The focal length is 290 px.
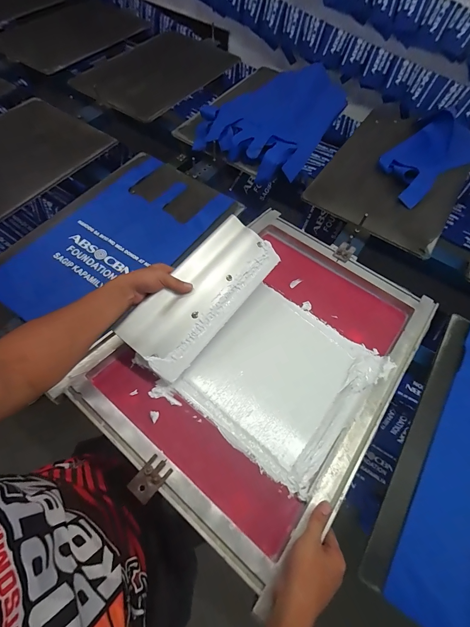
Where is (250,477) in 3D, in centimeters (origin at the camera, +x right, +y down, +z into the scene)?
(2.5, 26.4, 46.4)

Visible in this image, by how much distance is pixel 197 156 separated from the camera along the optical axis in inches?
38.06

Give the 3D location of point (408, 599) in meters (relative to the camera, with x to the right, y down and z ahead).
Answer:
(0.301, 0.498, 0.499)

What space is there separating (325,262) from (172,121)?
3.628 feet

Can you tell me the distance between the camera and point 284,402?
530 mm

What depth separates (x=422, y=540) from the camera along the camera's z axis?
0.560 meters

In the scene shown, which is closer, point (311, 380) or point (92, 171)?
point (311, 380)

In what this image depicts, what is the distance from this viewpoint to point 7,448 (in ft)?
1.971

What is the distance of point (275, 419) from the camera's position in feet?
1.685

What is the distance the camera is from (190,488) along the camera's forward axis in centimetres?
42.3

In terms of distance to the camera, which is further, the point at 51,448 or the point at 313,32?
the point at 313,32

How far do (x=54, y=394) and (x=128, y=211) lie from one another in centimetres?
55.0

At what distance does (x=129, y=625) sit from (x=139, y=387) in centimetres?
30.1

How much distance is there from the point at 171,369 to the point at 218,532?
0.817ft

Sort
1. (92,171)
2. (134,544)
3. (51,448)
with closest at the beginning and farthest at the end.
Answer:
(134,544) → (51,448) → (92,171)

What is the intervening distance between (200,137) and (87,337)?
2.590ft

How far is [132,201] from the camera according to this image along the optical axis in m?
0.843

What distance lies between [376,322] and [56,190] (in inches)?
57.73

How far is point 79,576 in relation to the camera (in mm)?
278

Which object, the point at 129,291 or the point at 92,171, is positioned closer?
the point at 129,291

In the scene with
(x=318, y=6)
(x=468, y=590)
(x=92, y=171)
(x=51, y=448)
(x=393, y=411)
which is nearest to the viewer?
(x=468, y=590)

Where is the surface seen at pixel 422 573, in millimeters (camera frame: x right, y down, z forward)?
(342, 474, 524)

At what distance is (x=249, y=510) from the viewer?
43.9 cm
